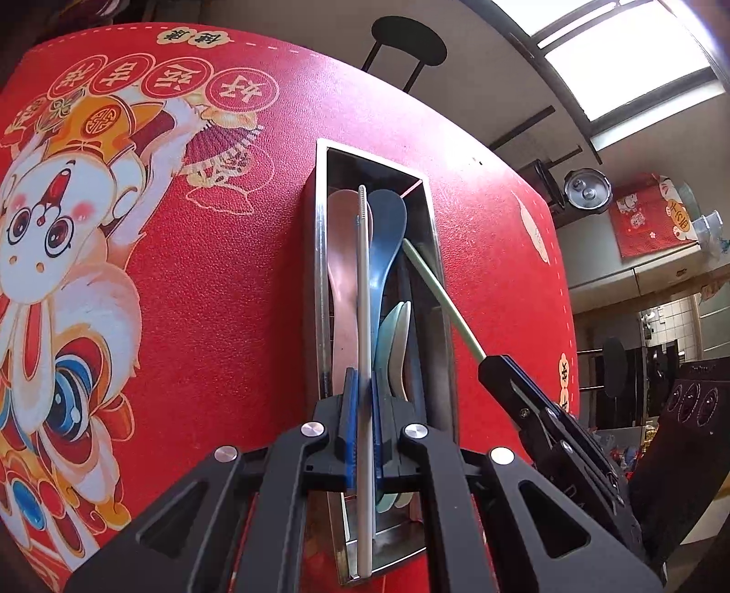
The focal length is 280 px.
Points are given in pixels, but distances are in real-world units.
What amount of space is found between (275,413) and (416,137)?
0.325m

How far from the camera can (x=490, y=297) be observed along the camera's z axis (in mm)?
285

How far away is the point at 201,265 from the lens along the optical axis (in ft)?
0.486

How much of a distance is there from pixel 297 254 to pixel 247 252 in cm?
3.4

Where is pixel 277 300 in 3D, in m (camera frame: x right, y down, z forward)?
(-0.053, -0.002, 0.169)

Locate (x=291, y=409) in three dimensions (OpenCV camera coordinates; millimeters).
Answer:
(-43, 63, 156)

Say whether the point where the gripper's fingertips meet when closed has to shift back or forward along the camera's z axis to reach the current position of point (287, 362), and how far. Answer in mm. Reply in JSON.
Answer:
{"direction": "forward", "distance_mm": 32}

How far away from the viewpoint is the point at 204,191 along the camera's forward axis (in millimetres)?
157

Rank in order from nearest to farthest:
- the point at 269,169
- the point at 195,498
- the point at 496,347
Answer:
the point at 195,498
the point at 269,169
the point at 496,347

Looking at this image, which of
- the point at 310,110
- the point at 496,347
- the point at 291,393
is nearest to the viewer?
the point at 291,393

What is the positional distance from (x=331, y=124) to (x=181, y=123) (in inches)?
5.48

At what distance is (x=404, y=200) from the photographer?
0.218 m

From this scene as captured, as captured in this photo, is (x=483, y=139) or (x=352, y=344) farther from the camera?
(x=483, y=139)

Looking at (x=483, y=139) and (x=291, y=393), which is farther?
(x=483, y=139)

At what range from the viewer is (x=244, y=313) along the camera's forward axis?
0.513 feet

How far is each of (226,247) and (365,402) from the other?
0.405 feet

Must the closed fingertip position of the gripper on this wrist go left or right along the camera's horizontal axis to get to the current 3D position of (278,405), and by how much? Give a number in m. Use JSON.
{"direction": "left", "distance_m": 0.049}

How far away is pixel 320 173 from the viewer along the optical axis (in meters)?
0.158

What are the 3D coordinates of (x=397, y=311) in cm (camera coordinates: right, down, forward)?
(2.2, 0.5, 17.5)

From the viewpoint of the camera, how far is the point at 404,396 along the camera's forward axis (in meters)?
0.166

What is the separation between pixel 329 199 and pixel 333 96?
0.163m

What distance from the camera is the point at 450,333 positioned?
0.594 feet

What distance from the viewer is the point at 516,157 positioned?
116.5cm

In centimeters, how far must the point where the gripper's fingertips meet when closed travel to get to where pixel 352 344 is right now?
3.6

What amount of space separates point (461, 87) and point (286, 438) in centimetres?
126.8

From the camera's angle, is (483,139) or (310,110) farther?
(483,139)

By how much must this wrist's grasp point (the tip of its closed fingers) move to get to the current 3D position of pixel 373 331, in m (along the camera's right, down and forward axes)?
(0.007, -0.018, 0.037)
